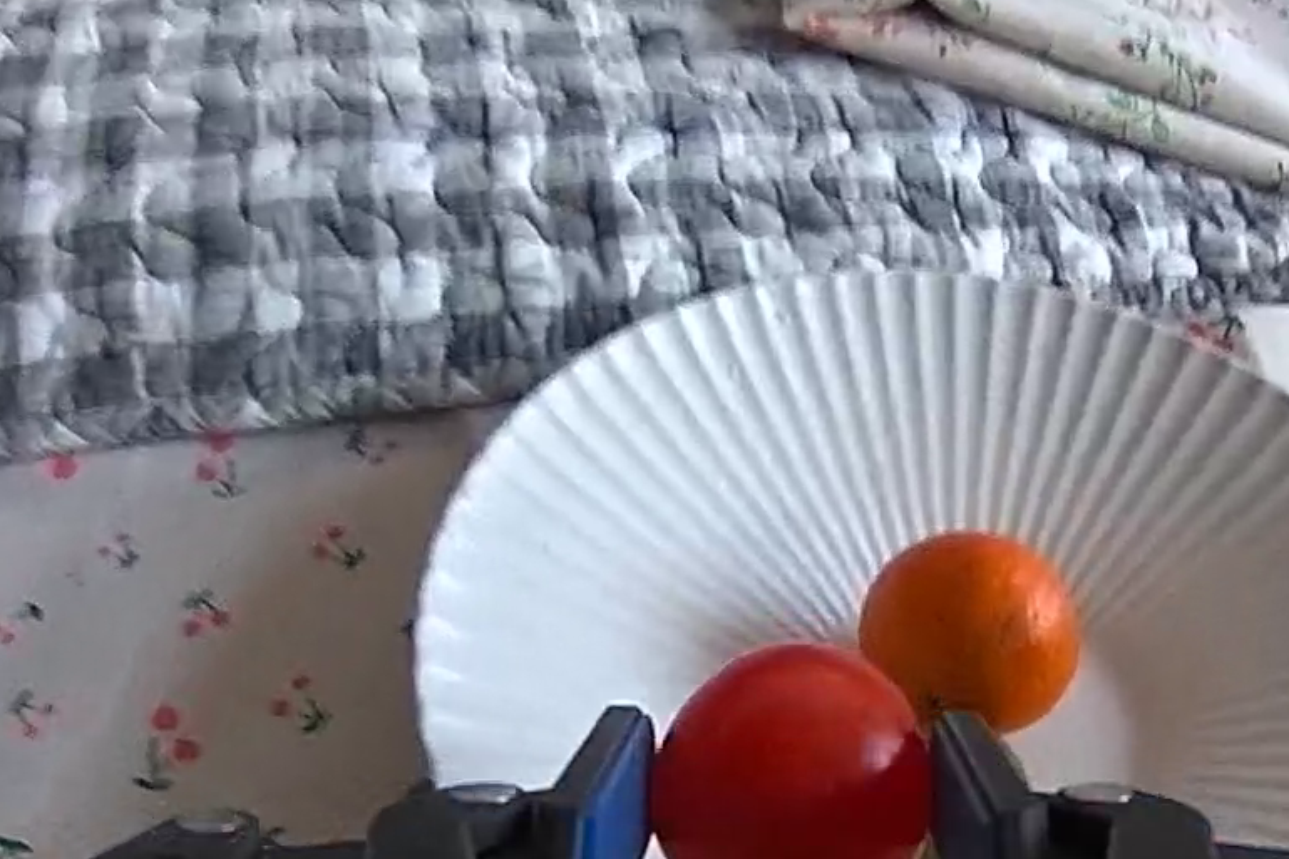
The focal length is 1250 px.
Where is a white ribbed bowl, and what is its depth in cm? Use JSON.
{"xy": [641, 409], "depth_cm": 27.0}
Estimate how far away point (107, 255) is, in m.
0.276
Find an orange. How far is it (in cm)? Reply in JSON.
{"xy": [968, 635], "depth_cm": 22.8}
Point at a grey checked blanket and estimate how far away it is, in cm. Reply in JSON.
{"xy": [139, 123], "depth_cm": 29.0}
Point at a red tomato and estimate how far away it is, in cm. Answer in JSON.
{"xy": [792, 781], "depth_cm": 13.6}
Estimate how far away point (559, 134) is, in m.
0.324
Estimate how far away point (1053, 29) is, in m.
0.363
